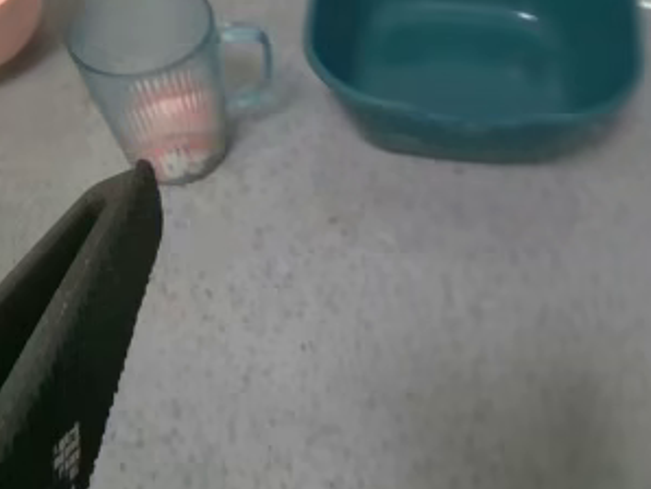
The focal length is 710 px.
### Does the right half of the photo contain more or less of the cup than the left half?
less

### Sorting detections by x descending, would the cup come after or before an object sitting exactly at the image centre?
after

